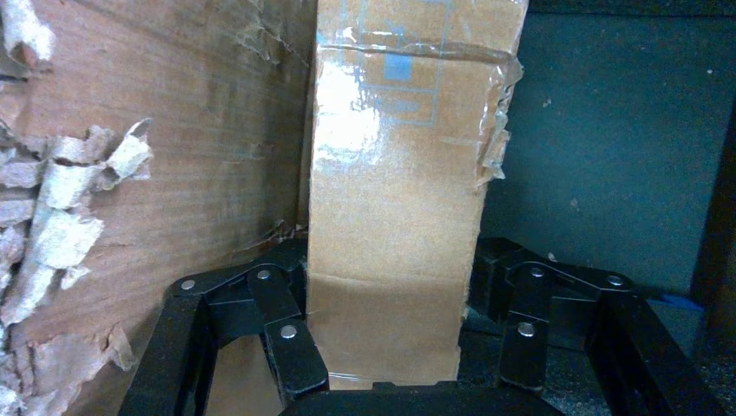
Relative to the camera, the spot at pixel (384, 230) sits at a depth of 12.5 cm.
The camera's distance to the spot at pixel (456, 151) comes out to 11.6 cm.
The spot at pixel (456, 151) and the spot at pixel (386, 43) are 3.8 cm apart.
